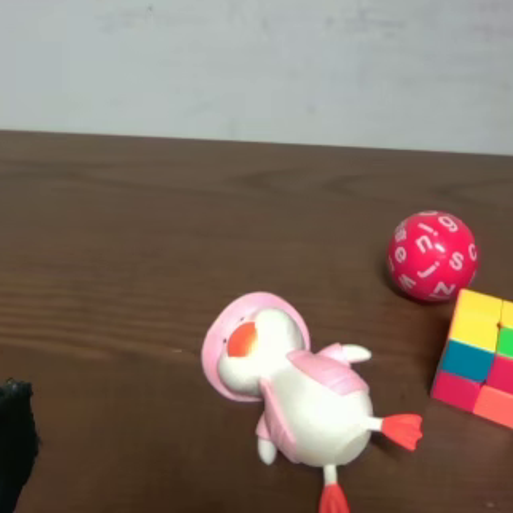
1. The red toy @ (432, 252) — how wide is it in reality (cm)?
5.8 cm
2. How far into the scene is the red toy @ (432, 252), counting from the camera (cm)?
34.5 cm
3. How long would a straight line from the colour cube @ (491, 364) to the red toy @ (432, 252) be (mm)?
91 mm
